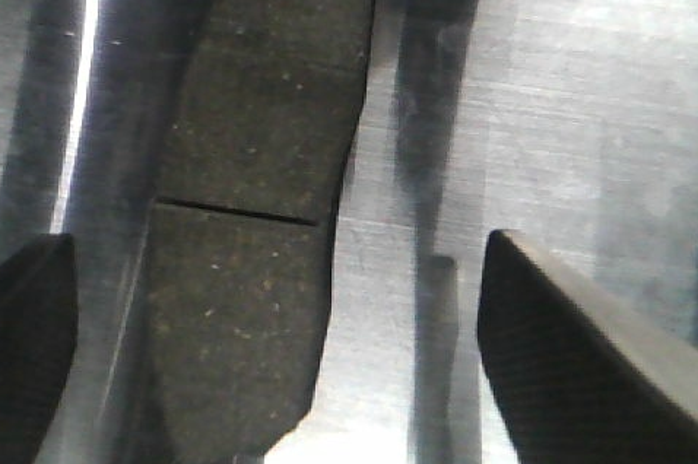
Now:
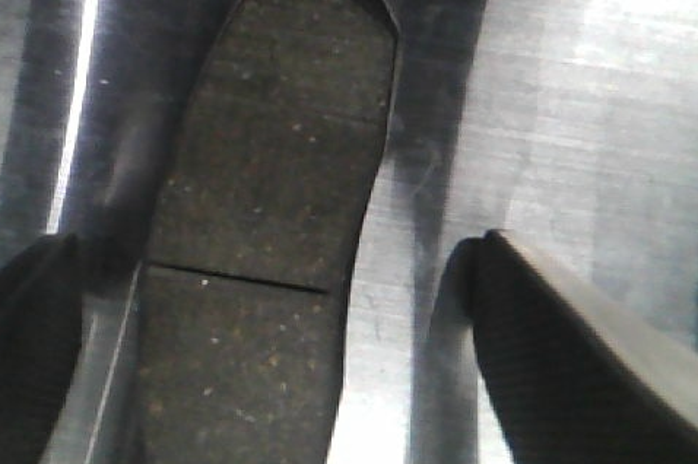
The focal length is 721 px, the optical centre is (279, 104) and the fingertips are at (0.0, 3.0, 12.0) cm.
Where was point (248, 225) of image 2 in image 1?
[244, 164]
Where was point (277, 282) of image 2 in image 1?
[270, 214]
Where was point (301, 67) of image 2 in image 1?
[289, 23]
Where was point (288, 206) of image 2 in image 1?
[278, 146]
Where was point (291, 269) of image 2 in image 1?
[282, 202]
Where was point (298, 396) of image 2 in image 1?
[289, 315]
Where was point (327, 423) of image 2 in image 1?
[317, 340]
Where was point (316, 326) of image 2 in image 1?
[304, 252]
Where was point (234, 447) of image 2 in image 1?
[233, 362]
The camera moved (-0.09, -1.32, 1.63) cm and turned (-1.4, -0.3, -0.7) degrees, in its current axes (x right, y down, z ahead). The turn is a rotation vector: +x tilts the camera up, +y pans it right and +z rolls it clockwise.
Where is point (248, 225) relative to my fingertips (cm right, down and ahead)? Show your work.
Same point in image 1: (244, 164)
Lens distortion: small
With the camera's turn undone = (244, 164) rotated by (1.4, 0.3, 0.7) degrees = (247, 146)
Parallax in y = 146 - 225 = -79 px
Pixels from centre = 146 - 104 = 42 px
Depth = (focal length * move down - pixels from centre * move ahead) / parallax = (721 * (-1.32) - 42 * 1.63) / (-79) = (-951.72 - 68.46) / (-79) = -1020.18 / (-79) = 12.9 cm
Right of the camera = (x - centre x) * depth / focal length = (248 - 279) * 12.9 / 721 = -0.6 cm
Down from the camera = (y - centre y) * depth / focal length = (225 - 104) * 12.9 / 721 = 2.2 cm
Offset = (right, down, depth) - fingertips = (-0.6, 2.2, 12.9) - (0.0, 3.0, 12.0) = (-0.6, -0.8, 0.9) cm
If I closed now, would that point be between the fingertips? maybe
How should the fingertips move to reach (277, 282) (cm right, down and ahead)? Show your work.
Same point in image 1: (270, 214)
Lens distortion: small
With the camera's turn undone = (270, 214) rotated by (1.4, 0.3, 0.7) degrees = (273, 196)
Parallax in y = 196 - 282 = -86 px
Pixels from centre = 196 - 104 = 92 px
Depth = (focal length * move down - pixels from centre * move ahead) / parallax = (721 * (-1.32) - 92 * 1.63) / (-86) = (-951.72 - 149.96) / (-86) = -1101.68 / (-86) = 12.8 cm
Right of the camera = (x - centre x) * depth / focal length = (277 - 279) * 12.8 / 721 = 0.0 cm
Down from the camera = (y - centre y) * depth / focal length = (282 - 104) * 12.8 / 721 = 3.2 cm
Offset = (right, down, depth) - fingertips = (0.0, 3.2, 12.8) - (0.0, 3.0, 12.0) = (0.0, 0.2, 0.8) cm
If I closed now, would that point be between the fingertips? maybe
